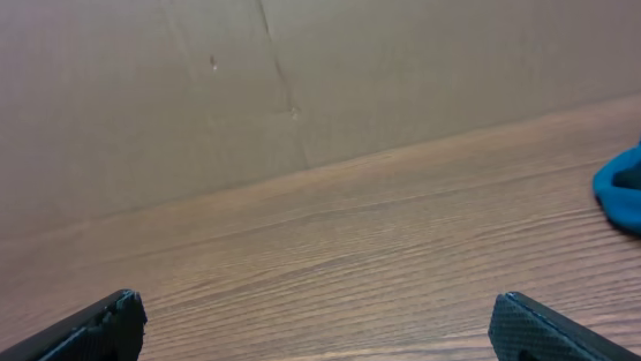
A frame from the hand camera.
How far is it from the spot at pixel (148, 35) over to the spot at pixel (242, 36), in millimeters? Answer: Approx. 148 millimetres
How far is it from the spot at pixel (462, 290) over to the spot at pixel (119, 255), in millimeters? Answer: Approx. 492 millimetres
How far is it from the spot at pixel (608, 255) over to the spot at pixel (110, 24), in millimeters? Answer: Approx. 688 millimetres
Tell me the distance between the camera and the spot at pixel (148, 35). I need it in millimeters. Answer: Approx. 567 millimetres
